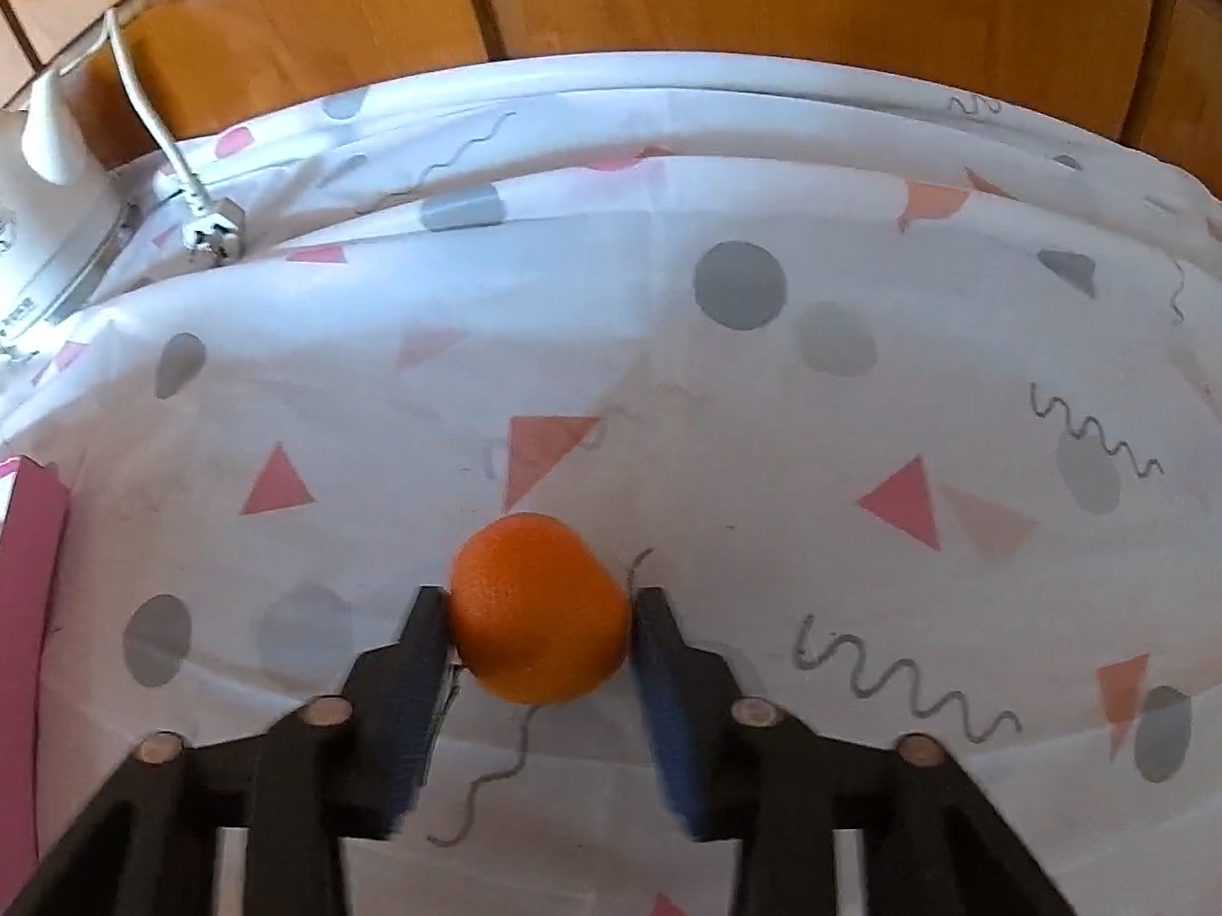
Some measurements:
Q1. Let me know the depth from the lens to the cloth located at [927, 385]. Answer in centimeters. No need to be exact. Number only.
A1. 15

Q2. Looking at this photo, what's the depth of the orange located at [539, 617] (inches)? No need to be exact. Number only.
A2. 4

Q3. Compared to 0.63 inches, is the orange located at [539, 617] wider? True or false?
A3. true

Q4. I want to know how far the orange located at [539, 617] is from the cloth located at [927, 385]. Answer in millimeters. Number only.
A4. 135

